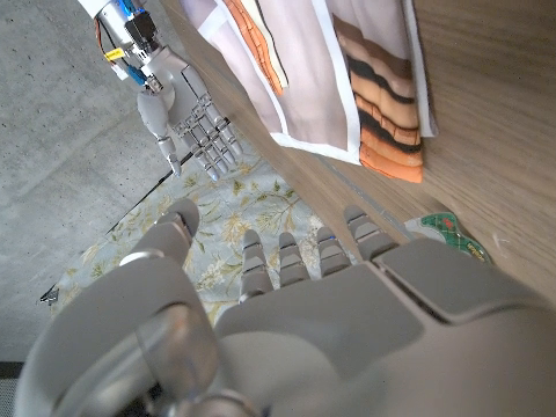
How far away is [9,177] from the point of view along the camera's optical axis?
74.5 cm

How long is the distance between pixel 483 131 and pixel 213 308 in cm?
60.2

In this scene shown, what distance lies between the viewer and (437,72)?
0.189 m

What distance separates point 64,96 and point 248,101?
1.966ft

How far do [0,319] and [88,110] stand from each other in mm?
952

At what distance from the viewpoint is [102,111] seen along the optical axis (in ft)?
2.664

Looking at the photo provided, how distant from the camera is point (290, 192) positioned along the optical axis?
2.473ft

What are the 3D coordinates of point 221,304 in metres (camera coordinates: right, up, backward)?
(-0.144, -0.222, -0.632)

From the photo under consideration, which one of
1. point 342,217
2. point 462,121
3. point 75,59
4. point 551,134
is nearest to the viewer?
point 551,134

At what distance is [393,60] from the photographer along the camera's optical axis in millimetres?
193

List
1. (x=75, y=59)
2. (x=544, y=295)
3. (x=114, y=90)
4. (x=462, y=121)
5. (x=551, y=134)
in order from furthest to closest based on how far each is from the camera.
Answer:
(x=114, y=90) > (x=75, y=59) > (x=544, y=295) > (x=462, y=121) > (x=551, y=134)

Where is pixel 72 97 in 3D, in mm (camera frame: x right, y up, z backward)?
(-635, 313, -740)

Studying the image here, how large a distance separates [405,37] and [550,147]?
10.2cm

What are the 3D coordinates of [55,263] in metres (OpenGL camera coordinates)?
(-0.952, -0.215, -1.000)

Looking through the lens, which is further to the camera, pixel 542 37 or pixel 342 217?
pixel 342 217

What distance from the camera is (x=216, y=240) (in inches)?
29.61

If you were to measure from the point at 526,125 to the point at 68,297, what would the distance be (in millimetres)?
1149

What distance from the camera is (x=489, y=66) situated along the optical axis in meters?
0.162

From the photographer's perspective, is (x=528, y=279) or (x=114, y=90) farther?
(x=114, y=90)

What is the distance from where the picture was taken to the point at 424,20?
17.5 centimetres

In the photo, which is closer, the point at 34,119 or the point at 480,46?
the point at 480,46

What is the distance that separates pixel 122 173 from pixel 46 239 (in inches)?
15.02

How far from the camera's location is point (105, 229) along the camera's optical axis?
1.057m
